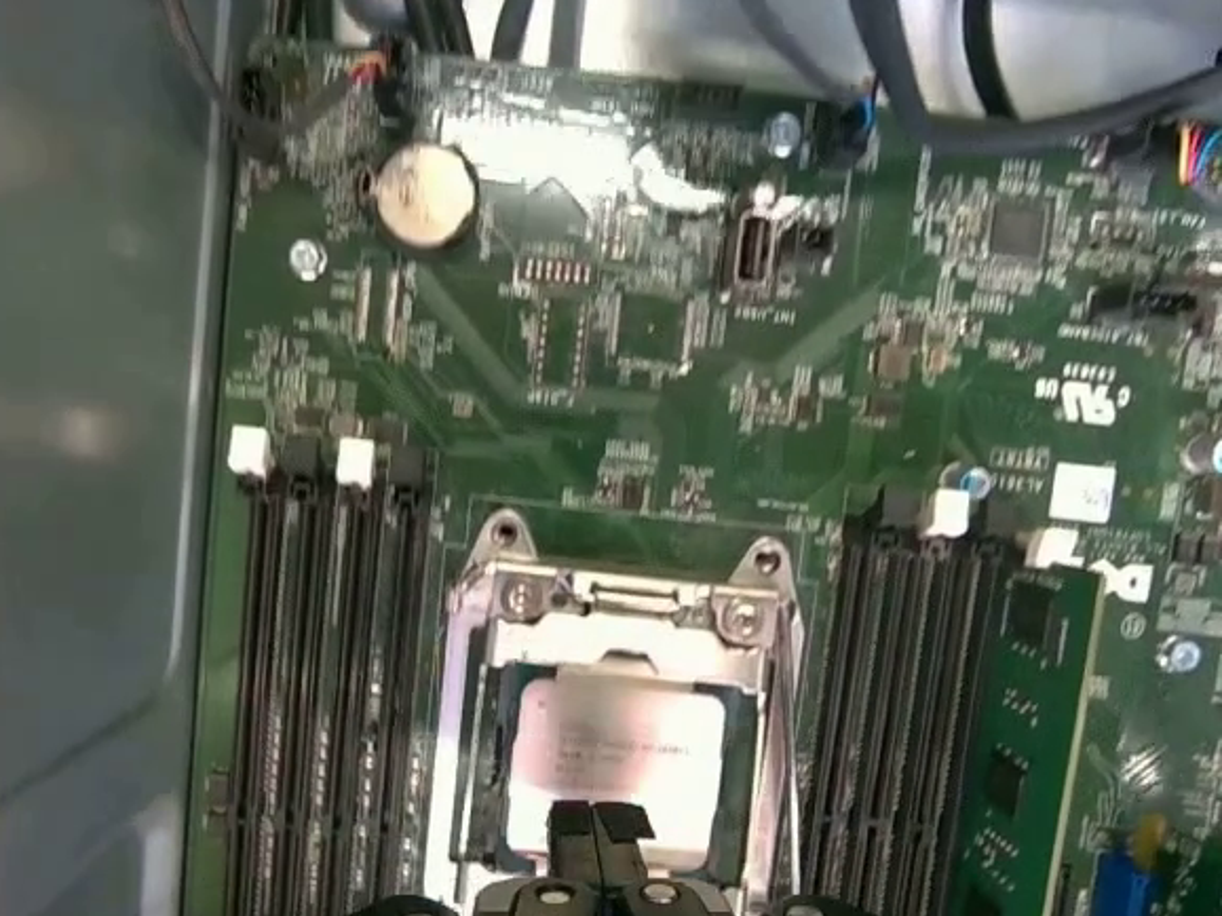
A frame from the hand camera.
width of the round silver coin battery located at (421,195)? [m] No need to be exact.
0.02m.
Quick one: depth of the cpu located at (621,737)?
A: 0.07m
B: 0.11m
C: 0.18m
C
What's the range from the camera to the green motherboard located at (592,357)?
A: 0.18m
B: 0.47m
C: 0.77m
D: 0.29m
A
What's the depth to the round silver coin battery located at (421,195)?
A: 0.30m
B: 0.54m
C: 0.96m
D: 0.17m
D
